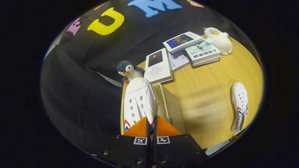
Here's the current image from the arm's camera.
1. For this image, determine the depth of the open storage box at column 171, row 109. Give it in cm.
19.9cm
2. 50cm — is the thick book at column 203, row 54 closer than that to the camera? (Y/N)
Y
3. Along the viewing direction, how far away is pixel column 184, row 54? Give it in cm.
38.7cm
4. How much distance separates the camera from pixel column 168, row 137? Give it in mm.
66mm
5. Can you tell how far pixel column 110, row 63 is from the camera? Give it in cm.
73.0cm
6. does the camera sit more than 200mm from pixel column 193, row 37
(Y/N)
Y
